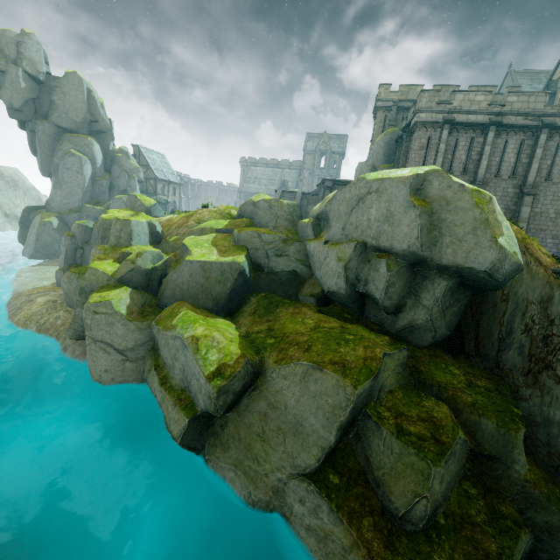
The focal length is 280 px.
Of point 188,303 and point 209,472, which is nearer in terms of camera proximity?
point 209,472

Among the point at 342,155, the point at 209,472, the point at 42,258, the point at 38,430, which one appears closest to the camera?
the point at 209,472

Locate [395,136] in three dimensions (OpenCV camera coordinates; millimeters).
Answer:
(11532, -14338, 28062)

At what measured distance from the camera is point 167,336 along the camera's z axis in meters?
11.6

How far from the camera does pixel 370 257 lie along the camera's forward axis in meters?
11.3

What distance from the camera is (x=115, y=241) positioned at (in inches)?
696

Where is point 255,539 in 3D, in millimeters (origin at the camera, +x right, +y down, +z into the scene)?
(-781, 8426, 9094)

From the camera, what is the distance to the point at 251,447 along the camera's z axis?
9109 millimetres

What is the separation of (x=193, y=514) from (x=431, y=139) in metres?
25.9

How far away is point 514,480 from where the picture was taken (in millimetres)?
8297

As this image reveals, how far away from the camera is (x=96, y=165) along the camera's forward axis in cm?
4147

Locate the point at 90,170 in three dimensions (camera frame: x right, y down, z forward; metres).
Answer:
(-27.53, -15.96, 40.69)

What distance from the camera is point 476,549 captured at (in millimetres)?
7039

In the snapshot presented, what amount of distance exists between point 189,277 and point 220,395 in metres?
7.31

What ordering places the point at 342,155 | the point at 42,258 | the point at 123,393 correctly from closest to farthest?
1. the point at 123,393
2. the point at 42,258
3. the point at 342,155

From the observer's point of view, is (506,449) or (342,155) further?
(342,155)

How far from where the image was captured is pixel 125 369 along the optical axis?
13.6m

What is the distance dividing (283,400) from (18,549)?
11619mm

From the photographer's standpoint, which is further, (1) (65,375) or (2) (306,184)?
(2) (306,184)

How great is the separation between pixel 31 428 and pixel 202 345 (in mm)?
9306

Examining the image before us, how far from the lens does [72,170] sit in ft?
126

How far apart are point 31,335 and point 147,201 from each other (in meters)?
14.2

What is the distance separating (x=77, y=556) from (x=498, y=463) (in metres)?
14.3
